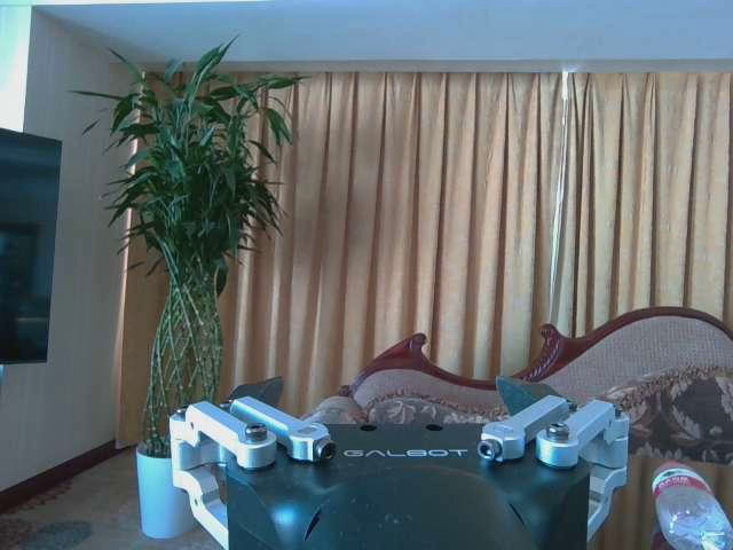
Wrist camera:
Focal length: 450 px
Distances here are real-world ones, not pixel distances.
the point at (463, 359) → the point at (676, 338) length: 1.0 metres
camera-nearest of the point at (463, 359) and the point at (36, 221): The point at (36, 221)
the point at (17, 115) depth: 2.0 metres
Distance (the point at (36, 221), the point at (329, 110)): 1.6 metres
direct distance the point at (91, 144)–the point at (481, 370): 2.5 metres
camera depth of the point at (329, 110): 2.7 metres
